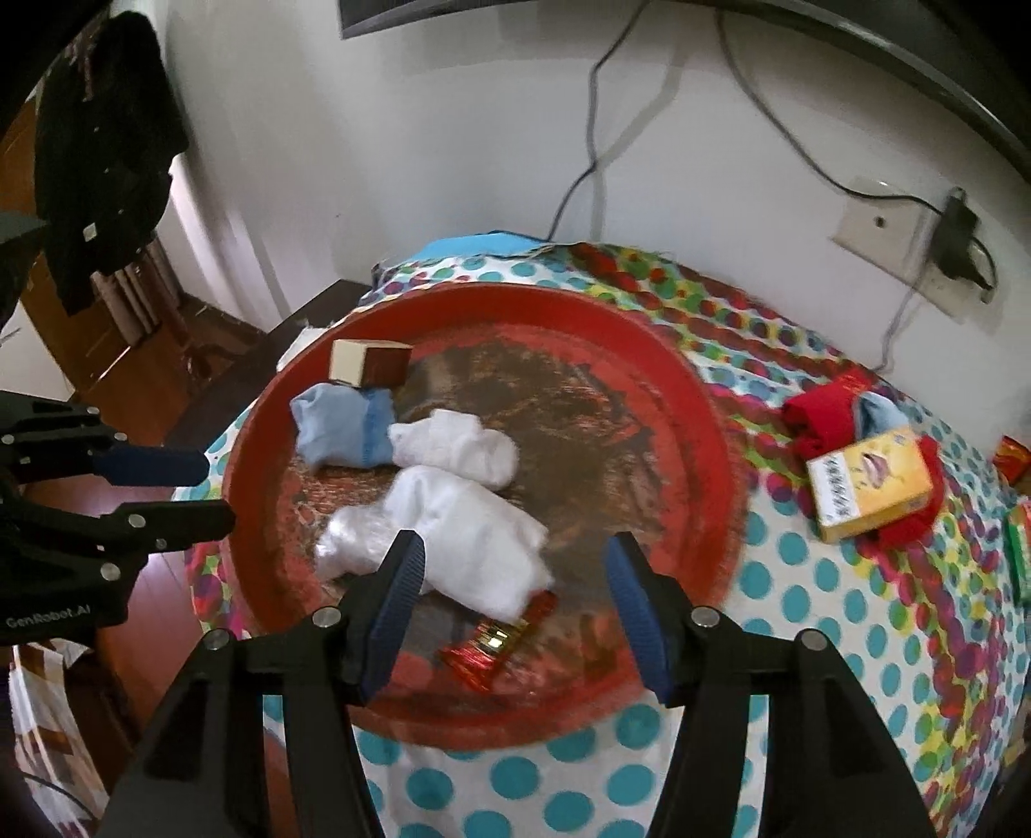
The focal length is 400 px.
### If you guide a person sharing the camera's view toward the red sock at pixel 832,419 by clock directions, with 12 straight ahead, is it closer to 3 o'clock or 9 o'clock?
3 o'clock

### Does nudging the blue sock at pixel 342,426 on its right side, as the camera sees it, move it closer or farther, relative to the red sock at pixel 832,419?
farther

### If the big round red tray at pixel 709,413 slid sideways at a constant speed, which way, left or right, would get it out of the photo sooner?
right

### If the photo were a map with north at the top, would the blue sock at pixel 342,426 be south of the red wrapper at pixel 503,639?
no

